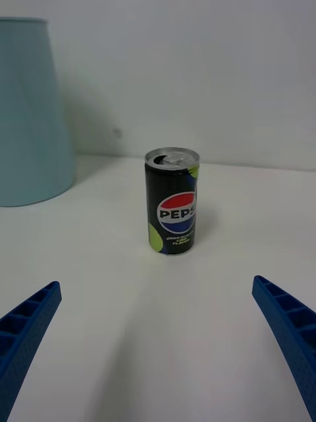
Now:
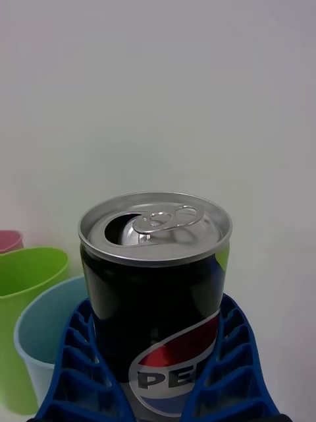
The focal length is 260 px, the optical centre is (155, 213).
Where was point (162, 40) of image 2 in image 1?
out of view
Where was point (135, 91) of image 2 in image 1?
out of view
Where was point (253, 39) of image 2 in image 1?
out of view
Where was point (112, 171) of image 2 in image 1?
out of view
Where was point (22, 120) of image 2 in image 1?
out of view
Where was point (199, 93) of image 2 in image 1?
out of view
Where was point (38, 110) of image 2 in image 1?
out of view
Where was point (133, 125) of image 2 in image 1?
out of view
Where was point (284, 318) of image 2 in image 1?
[157, 58]
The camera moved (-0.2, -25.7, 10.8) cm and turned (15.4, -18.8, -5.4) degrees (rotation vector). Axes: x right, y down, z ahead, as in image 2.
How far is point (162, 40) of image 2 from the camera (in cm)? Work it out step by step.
Same point in image 1: out of view, so can't triangulate
Depth ≈ 31.2 cm
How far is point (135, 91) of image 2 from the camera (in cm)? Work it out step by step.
Same point in image 1: out of view, so can't triangulate
Depth ≈ 35.2 cm
